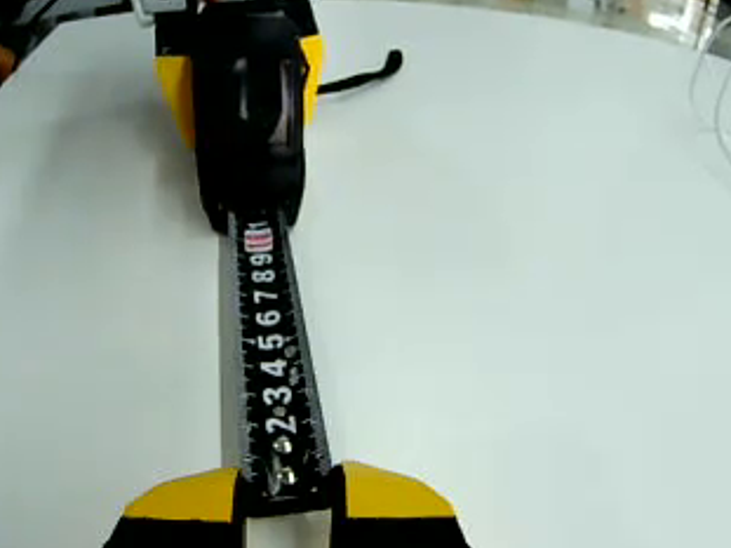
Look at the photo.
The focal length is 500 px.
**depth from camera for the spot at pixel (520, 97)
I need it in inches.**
Approx. 13.6 inches.

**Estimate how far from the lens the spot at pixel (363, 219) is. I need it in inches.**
Approx. 9.0 inches.

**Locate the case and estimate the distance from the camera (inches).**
(250, 121), 7.1 inches

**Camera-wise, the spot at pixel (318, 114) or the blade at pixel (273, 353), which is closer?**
The blade at pixel (273, 353).

